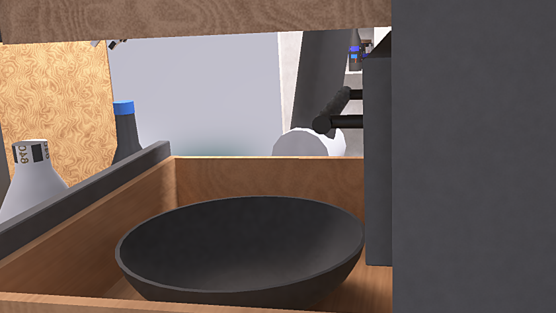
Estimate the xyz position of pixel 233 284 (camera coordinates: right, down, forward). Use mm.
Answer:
(-34, 98, 430)

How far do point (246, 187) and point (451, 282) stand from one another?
0.355 metres

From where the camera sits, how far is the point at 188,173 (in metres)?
0.567

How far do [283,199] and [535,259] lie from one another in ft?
0.966

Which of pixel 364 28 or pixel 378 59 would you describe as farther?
pixel 364 28

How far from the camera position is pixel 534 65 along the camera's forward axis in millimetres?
190

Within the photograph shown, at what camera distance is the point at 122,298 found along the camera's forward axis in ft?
1.401

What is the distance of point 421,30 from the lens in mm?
195

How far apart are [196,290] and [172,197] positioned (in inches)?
9.66

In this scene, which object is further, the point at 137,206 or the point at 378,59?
the point at 137,206

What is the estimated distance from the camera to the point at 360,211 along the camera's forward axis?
0.537 meters

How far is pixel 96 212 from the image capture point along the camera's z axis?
16.75 inches

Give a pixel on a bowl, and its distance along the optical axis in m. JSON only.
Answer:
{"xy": [243, 252], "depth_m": 0.473}

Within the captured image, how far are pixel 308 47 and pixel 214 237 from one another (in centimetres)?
47.0

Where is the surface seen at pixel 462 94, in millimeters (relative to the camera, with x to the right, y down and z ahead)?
(65, -22, 198)

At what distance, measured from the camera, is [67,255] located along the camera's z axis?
1.275 ft

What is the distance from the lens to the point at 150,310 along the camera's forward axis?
26.8cm
